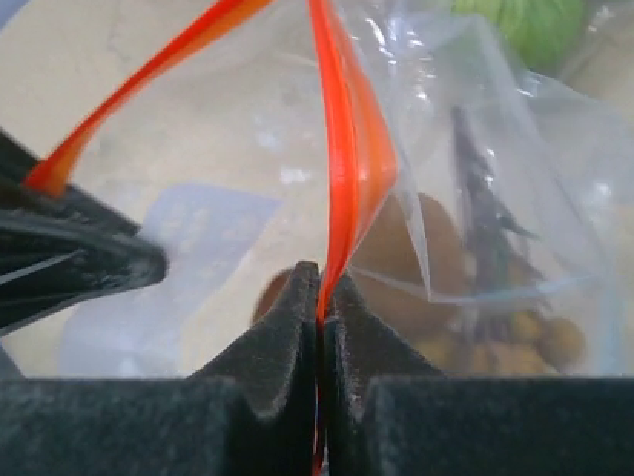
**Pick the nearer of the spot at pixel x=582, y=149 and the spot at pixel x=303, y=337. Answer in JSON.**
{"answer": "spot at pixel x=303, y=337"}

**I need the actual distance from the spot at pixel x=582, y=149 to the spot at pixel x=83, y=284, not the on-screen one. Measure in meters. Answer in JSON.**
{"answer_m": 0.333}

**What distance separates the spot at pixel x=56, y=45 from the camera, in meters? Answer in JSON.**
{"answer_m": 0.532}

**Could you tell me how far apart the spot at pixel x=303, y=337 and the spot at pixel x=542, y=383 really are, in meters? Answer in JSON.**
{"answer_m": 0.063}

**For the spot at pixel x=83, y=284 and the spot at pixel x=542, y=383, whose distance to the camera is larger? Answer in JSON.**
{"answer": "spot at pixel x=83, y=284"}

